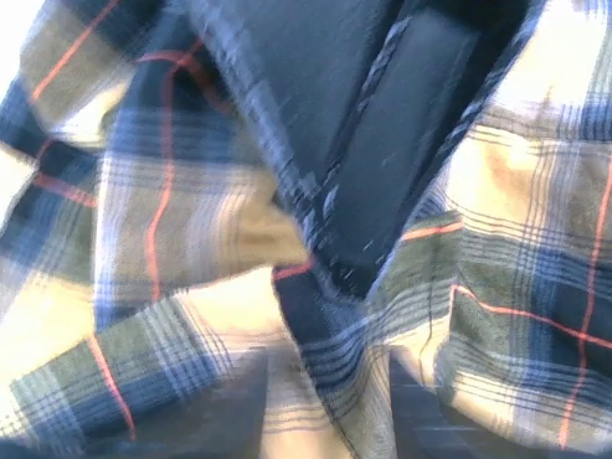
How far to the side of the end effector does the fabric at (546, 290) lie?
0.101 m right
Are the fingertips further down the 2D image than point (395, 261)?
yes
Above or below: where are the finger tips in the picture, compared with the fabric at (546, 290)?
below
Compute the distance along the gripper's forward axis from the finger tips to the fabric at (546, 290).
0.058 m
